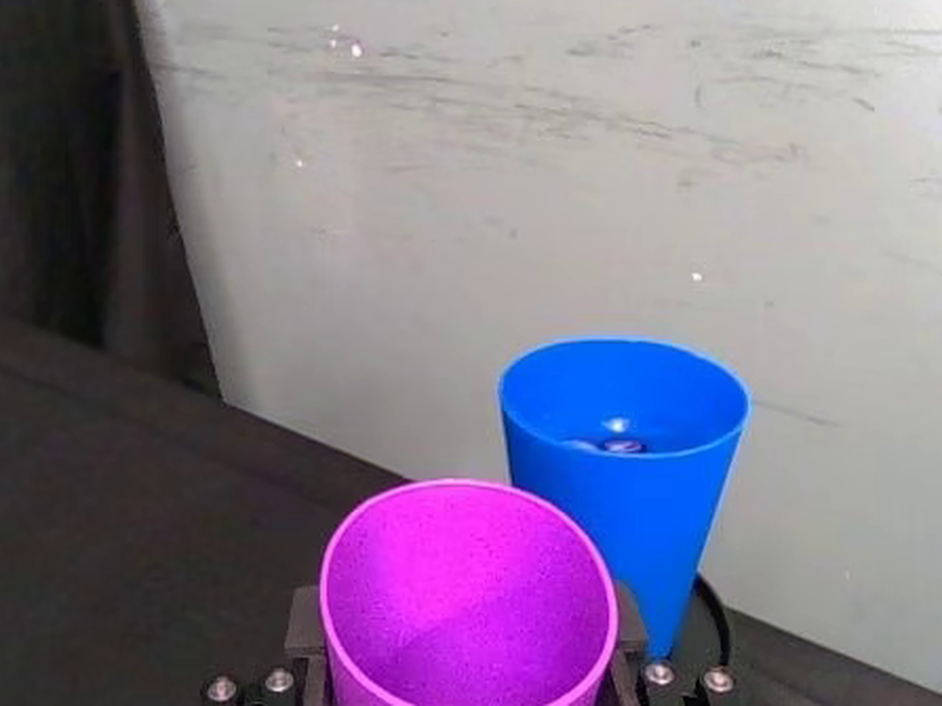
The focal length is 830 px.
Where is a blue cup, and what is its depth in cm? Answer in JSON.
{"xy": [624, 428], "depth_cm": 24.9}
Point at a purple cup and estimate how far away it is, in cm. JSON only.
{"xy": [466, 595], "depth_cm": 17.0}
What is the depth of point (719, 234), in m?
0.582
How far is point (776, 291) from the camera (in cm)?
57.2
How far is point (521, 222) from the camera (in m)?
0.682
